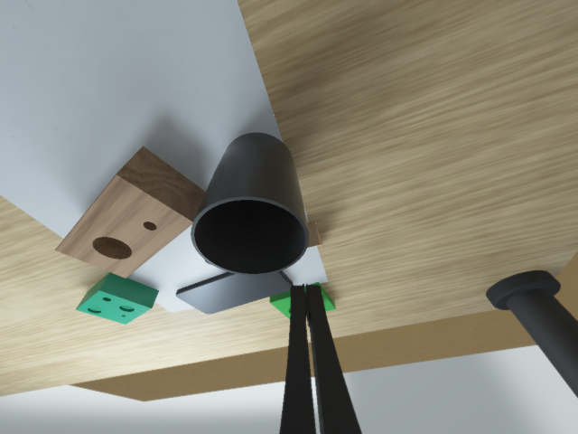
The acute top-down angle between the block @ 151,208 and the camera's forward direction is 53 degrees.
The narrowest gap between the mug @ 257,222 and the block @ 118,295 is 190 mm.
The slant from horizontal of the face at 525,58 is 0 degrees.
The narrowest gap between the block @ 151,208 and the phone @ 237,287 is 88 mm.
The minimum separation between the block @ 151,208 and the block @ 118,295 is 75 mm.
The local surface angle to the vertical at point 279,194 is 1 degree.
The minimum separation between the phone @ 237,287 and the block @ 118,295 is 24 mm.
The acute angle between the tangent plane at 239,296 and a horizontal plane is 0 degrees.
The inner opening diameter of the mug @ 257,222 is 66 mm.
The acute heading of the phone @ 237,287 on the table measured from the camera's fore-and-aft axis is 66 degrees.
